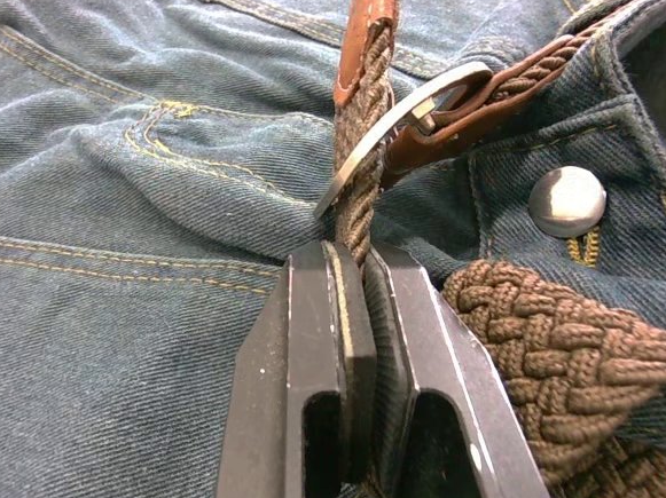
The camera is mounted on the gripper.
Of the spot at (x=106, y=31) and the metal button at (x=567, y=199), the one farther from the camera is the spot at (x=106, y=31).
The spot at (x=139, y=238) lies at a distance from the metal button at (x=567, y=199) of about 10.6 centimeters.
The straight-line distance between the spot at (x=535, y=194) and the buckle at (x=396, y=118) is 3.9 centimeters.
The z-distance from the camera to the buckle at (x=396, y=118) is 8.8 centimeters.
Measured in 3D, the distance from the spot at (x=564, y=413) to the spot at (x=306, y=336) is 3.8 centimeters.
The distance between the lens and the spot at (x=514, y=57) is 12.3 centimeters.
